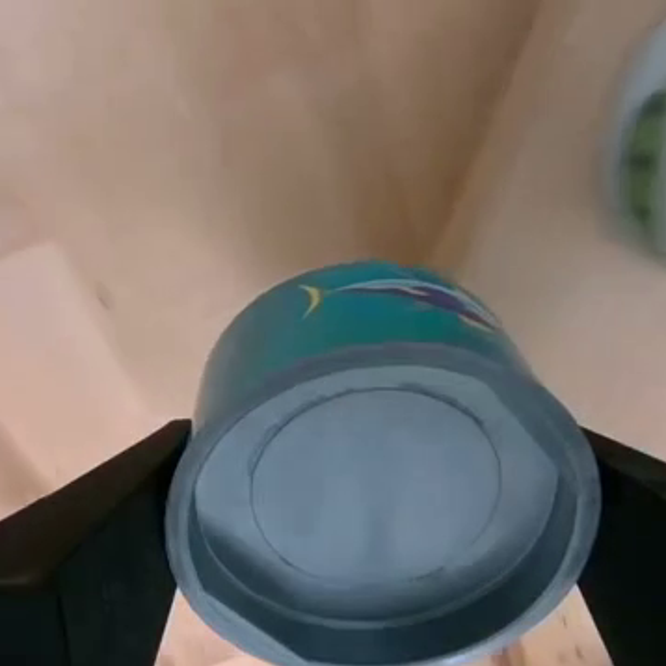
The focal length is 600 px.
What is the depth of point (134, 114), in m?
0.140
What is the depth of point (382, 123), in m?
0.150
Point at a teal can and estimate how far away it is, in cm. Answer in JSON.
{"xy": [384, 508], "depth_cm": 9.0}
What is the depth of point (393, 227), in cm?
16.4
